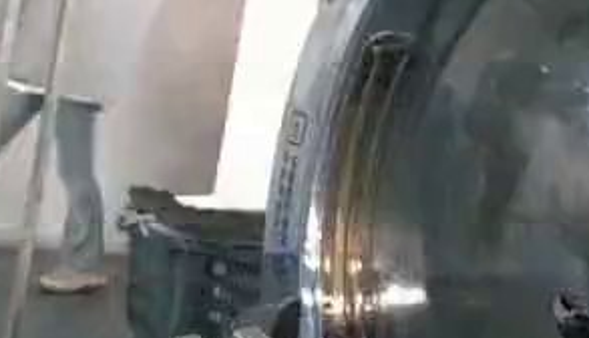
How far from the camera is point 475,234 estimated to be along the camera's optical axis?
15.68 inches

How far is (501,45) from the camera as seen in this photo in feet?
1.23

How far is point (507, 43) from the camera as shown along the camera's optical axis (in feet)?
1.23

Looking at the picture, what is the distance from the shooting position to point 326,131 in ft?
1.38

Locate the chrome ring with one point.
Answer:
[364, 176]

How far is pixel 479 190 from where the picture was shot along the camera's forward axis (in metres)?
0.40

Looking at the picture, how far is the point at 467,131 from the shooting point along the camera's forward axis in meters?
0.40

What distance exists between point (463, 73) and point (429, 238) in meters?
0.11

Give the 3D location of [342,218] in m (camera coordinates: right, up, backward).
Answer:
(0.032, -0.031, -0.424)

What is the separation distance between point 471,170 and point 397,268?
0.08 meters

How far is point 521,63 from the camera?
0.37 m

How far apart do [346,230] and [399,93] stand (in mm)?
93

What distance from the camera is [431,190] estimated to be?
1.369ft

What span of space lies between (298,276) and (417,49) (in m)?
0.16

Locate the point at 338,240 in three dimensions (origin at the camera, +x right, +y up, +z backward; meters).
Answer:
(0.029, -0.045, -0.424)
